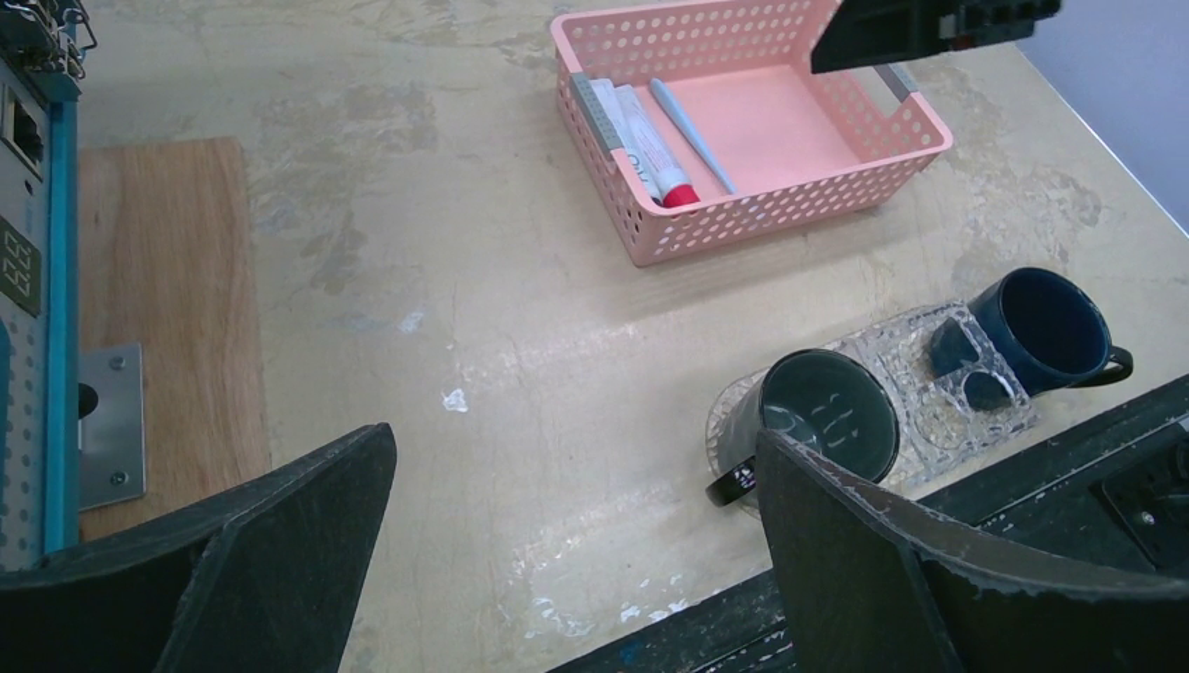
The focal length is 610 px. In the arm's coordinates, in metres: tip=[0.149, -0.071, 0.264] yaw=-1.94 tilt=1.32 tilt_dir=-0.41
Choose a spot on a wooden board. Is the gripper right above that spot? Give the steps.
Wooden board: pixel (167, 288)
Where the gripper would land: (524, 569)
Error right in the image ≈ -0.252 m
Error up in the image ≈ 0.171 m
Image right, in the arm's axes = (cos(yaw), sin(yaw)) = (cos(-1.94), sin(-1.94)) = (-0.361, -0.933)
Image up, in the arm's axes = (-sin(yaw), cos(yaw)) = (0.933, -0.361)
Move = error right * image right + error up * image up = -0.252 * (-0.361, -0.933) + 0.171 * (0.933, -0.361) = (0.251, 0.173) m
Goal = tip + move = (0.149, -0.071) + (0.251, 0.173) = (0.400, 0.102) m
Distance to move = sqrt(0.251^2 + 0.173^2) = 0.305 m
Lined up (within 0.02 m)? 0.305 >= 0.02, so no
